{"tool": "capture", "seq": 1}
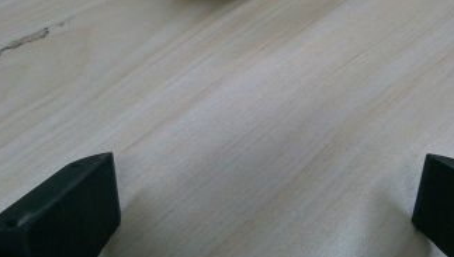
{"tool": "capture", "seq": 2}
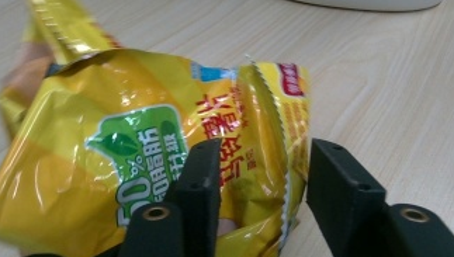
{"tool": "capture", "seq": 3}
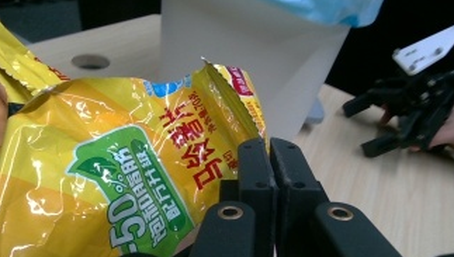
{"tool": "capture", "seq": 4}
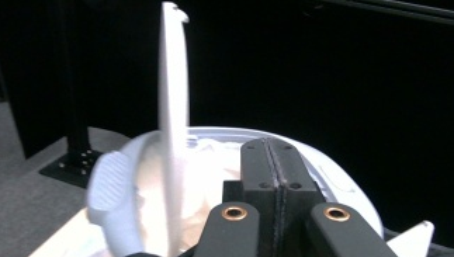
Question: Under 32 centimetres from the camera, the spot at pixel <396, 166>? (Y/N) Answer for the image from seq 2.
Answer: Y

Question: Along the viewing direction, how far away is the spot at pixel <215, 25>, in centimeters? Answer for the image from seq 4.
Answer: around 122.0 centimetres

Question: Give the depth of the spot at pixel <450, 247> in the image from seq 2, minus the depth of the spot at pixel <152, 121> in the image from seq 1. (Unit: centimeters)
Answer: -6.1 centimetres

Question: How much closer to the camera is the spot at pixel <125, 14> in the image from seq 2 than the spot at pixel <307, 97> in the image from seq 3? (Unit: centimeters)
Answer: 6.3 centimetres

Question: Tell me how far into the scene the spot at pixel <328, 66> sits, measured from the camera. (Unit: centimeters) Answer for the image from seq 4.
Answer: around 111.9 centimetres

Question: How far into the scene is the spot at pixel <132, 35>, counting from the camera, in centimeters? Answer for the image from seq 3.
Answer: around 53.9 centimetres

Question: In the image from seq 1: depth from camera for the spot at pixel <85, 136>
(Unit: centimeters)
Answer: around 11.5 centimetres

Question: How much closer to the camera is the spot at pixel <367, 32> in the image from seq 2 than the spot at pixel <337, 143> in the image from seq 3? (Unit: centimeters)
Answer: 16.7 centimetres

